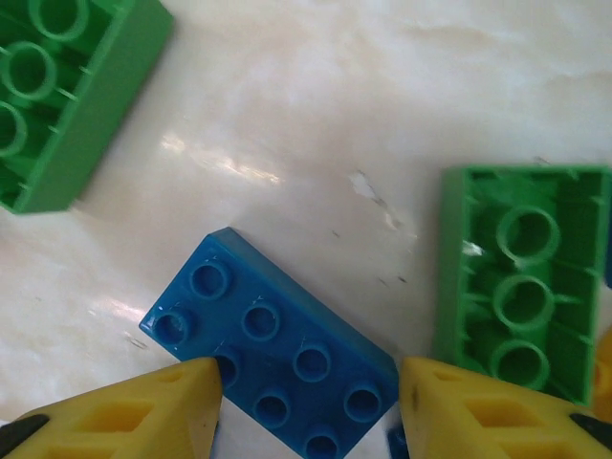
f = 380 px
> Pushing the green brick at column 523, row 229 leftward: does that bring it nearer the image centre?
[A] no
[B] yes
B
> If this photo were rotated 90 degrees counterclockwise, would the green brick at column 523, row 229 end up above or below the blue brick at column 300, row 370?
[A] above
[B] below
A
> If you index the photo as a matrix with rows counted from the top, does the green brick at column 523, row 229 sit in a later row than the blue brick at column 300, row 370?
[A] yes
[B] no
B
